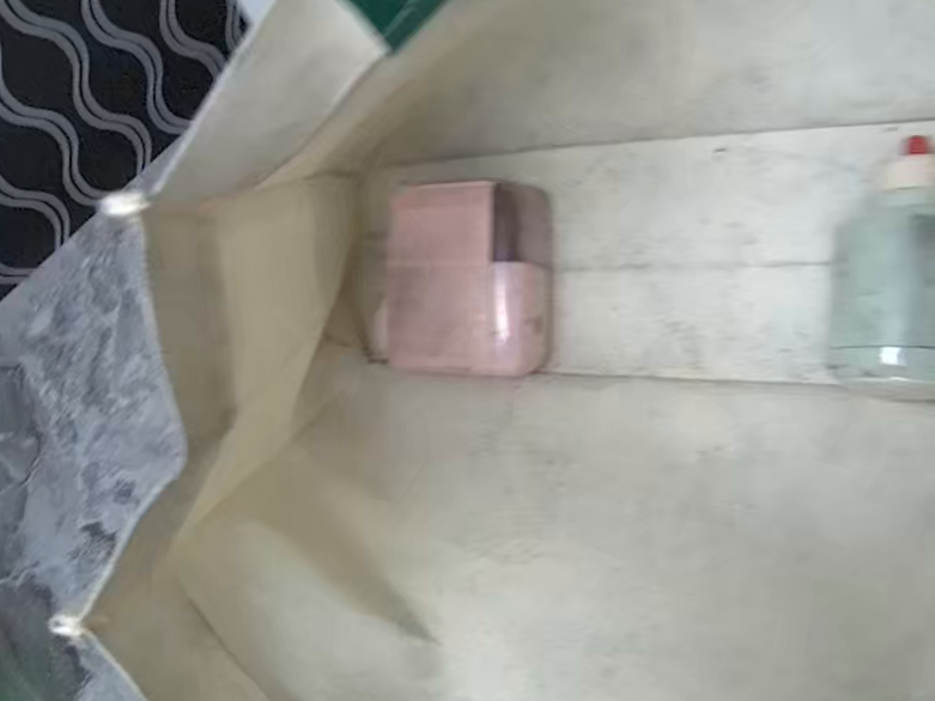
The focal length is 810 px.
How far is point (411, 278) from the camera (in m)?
0.36
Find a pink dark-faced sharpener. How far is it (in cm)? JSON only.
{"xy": [468, 251], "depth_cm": 34.7}
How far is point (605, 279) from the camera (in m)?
0.38
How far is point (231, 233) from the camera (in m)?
0.22
